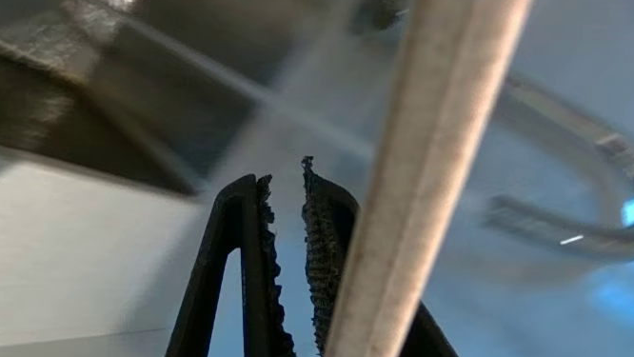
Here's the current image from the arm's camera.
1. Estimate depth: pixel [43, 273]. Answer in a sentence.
Along the camera's viewing axis, pixel [43, 273] is 43.0 centimeters out.
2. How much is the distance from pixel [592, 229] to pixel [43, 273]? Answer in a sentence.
The 3D distance between pixel [592, 229] and pixel [43, 273] comes to 49.6 centimeters.
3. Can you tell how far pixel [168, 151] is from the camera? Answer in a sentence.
The scene depth at pixel [168, 151] is 62.8 centimeters.
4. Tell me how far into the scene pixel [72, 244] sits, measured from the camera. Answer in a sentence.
The depth of pixel [72, 244] is 44.4 centimeters.
